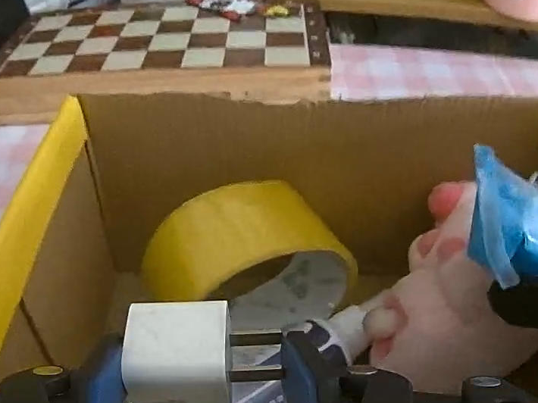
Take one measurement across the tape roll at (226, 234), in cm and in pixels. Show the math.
Real size: about 8.4 cm
Edges: (144, 282), (336, 237)
Size in the image = sqrt((336 - 144)^2 + (282 - 237)^2) = 197 px
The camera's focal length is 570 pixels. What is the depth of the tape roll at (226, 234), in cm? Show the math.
Distance = focal length * real size / size in the image = 570 * 8.4 / 197 = 24.3 cm
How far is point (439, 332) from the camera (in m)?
0.20
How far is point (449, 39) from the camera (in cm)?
54.7
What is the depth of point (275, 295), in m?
0.29
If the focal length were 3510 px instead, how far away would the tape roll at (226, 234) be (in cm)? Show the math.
Distance = focal length * real size / size in the image = 3510 * 8.4 / 197 = 149.7 cm
